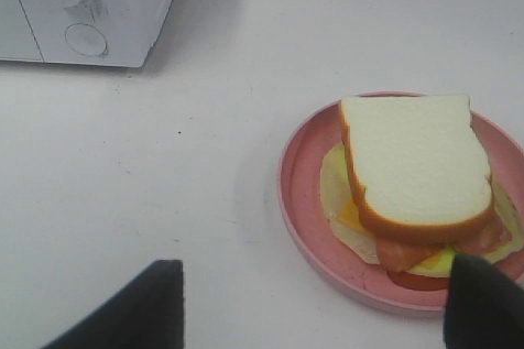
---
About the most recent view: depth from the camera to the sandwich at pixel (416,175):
38.5 cm
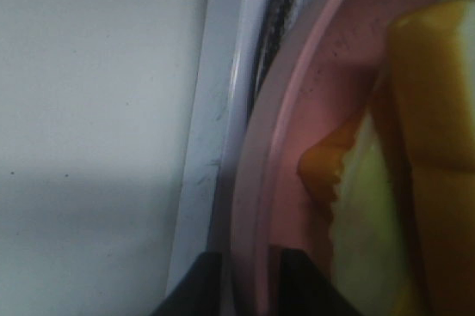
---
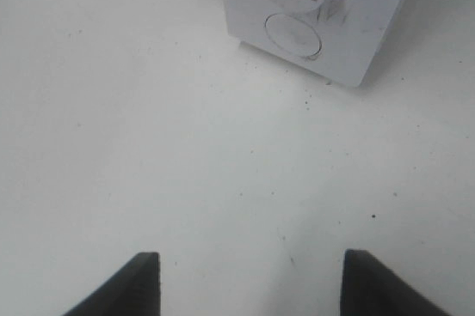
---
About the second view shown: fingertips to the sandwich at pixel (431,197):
5.4 cm
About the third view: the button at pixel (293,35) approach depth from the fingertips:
15.2 cm
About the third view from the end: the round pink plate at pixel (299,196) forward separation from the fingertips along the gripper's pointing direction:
29.0 cm
